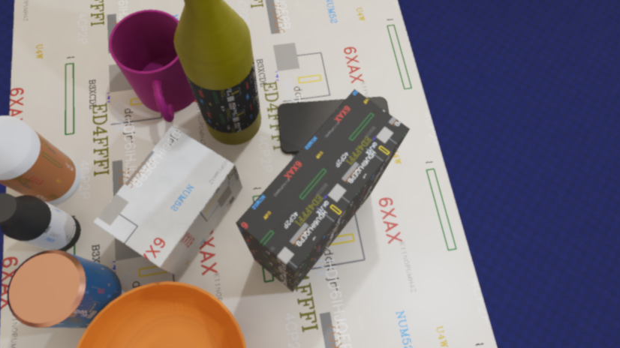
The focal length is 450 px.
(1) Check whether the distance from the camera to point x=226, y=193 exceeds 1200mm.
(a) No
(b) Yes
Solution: a
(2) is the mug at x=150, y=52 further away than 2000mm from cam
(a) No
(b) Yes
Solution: a
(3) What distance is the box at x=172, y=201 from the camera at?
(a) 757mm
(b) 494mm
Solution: b
